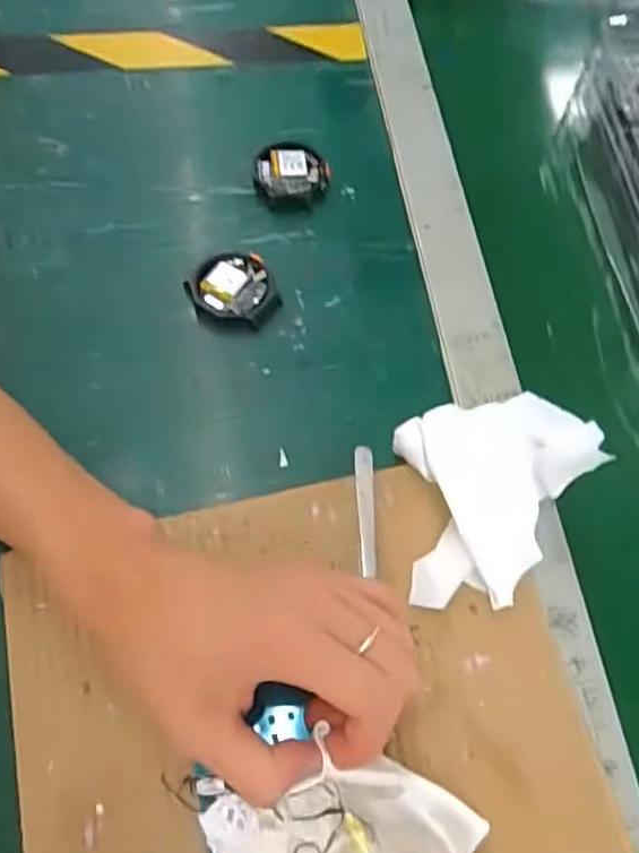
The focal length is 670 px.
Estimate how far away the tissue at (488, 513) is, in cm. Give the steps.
Endpoints: (398, 455), (611, 455)
Physical size: about 10.6 cm
Size in the image = 611 - 398 = 213 px
Depth = focal length * physical size / size in the image = 670 * 10.6 / 213 = 33.3 cm
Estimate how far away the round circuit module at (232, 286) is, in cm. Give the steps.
Endpoints: (185, 290), (279, 291)
Physical size: about 5.7 cm
Size in the image = sqrt((279 - 185)^2 + (291 - 290)^2) = 94 px
Depth = focal length * physical size / size in the image = 670 * 5.7 / 94 = 40.6 cm
